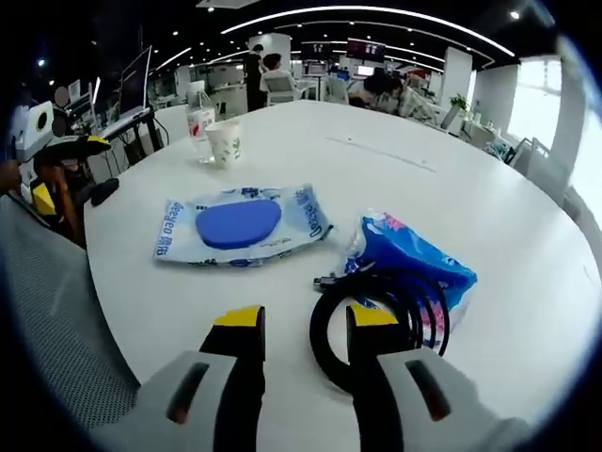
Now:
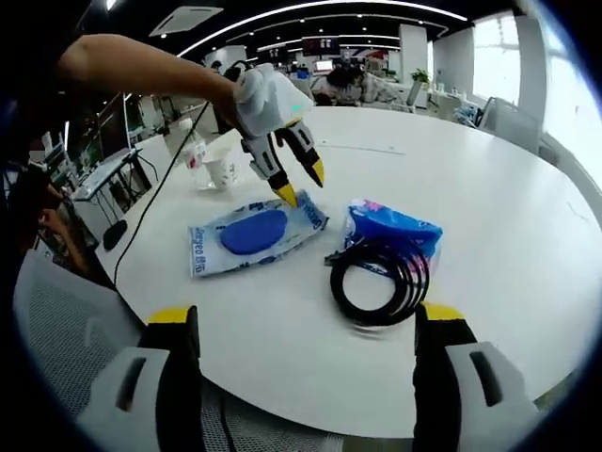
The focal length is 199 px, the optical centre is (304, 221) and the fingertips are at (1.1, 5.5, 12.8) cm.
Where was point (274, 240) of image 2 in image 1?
[256, 239]
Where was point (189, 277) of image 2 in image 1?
[151, 259]
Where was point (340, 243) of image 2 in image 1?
[340, 263]
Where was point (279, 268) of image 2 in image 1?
[254, 277]
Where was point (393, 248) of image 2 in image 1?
[408, 286]
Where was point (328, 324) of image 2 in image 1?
[302, 372]
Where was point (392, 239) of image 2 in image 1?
[410, 274]
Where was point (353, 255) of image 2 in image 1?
[353, 285]
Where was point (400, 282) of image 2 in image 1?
[407, 337]
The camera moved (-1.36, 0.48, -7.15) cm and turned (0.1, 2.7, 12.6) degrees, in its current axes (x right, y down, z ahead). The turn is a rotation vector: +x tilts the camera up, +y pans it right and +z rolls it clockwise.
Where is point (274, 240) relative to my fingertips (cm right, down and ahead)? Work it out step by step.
Match in image 1: (256, 239)
Lens distortion: small
Without the rotation = (256, 239) rotated by (-0.1, -2.7, -12.6) degrees = (251, 251)
Parallax in x = 251 - 274 = -23 px
Pixels from centre = 251 - 304 = -53 px
Depth = (focal length * move right - pixels from centre * move ahead) / parallax = (199 * (-1.36) - (-53) * (-7.15)) / (-23) = (-270.64 - 378.95) / (-23) = -649.59 / (-23) = 28.2 cm
Right of the camera = (x - centre x) * depth / focal length = (274 - 304) * 28.2 / 199 = -4.3 cm
Down from the camera = (y - centre y) * depth / focal length = (240 - 221) * 28.2 / 199 = 2.7 cm
Offset = (right, down, depth) - fingertips = (-4.3, 2.7, 28.2) - (1.1, 5.5, 12.8) = (-5.4, -2.8, 15.4) cm
Would closing now pinch that exact spot? no
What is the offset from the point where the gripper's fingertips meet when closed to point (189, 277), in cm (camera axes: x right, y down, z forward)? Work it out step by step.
Match in image 1: (151, 259)
Lens distortion: too large to triangulate
Depth: about 25.5 cm
Right of the camera: about -17.4 cm
Down from the camera: about 8.4 cm
Offset = (right, down, depth) - fingertips = (-17.4, 8.4, 25.5) - (1.1, 5.5, 12.8) = (-18.5, 2.9, 12.7) cm
Would closing now pinch that exact spot? no
